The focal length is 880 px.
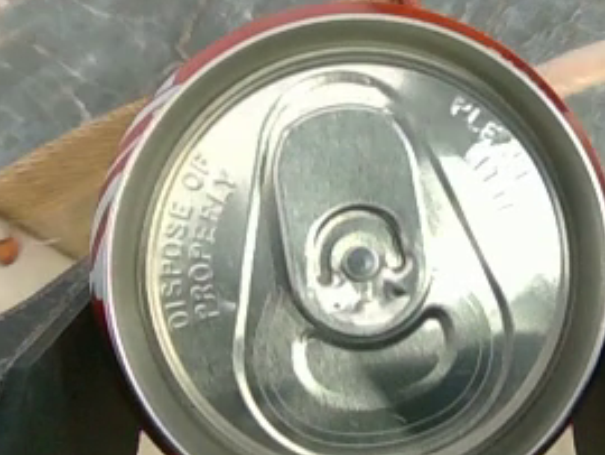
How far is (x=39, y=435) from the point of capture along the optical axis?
9.3cm

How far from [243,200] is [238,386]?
20mm

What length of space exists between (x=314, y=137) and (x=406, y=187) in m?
0.011

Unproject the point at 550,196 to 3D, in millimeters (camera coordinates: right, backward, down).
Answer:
(28, -96, -3)

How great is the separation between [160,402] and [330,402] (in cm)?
1.8

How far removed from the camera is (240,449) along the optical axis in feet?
0.313

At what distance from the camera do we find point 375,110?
95mm

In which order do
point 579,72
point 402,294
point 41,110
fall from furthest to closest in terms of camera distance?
point 41,110
point 579,72
point 402,294

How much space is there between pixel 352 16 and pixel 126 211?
0.033 metres

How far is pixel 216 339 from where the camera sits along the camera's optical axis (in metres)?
0.096

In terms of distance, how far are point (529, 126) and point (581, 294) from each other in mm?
20

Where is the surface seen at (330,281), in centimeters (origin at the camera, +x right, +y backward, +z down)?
(0.3, -9.5, 0.6)

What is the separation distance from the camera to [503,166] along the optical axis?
0.096 meters

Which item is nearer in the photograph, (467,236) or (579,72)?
(467,236)

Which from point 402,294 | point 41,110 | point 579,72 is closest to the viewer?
point 402,294

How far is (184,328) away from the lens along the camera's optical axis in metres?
0.097

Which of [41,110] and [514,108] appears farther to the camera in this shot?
[41,110]

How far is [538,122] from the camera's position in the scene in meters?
0.095

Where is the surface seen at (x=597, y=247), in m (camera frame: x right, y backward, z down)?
(0.033, -0.096, 0.002)

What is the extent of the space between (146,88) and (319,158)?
0.949 ft

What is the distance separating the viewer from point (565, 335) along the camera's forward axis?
9.7 centimetres

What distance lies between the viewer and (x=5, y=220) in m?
0.221

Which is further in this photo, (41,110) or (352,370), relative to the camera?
(41,110)
